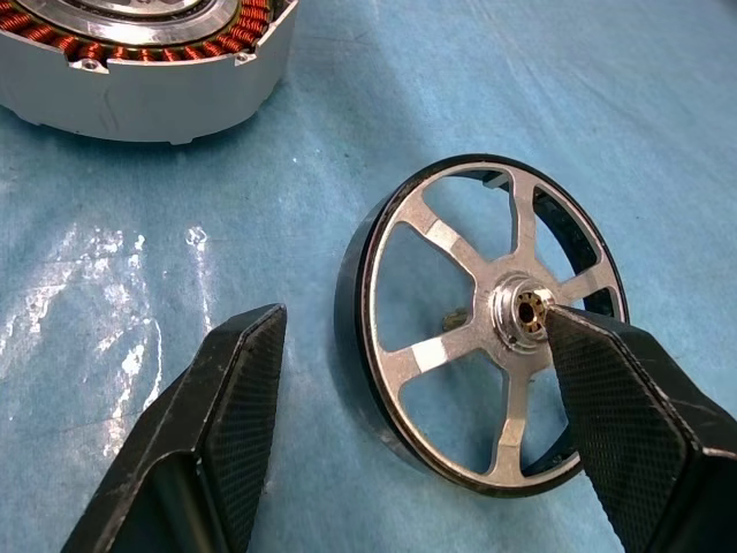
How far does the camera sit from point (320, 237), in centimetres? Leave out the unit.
13.5
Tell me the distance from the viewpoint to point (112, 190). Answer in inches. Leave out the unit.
4.8
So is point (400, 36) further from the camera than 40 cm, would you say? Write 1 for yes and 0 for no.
0
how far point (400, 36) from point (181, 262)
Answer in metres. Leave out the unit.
0.147
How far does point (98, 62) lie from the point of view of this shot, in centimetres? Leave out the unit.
10.1
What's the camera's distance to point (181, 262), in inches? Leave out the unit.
4.6
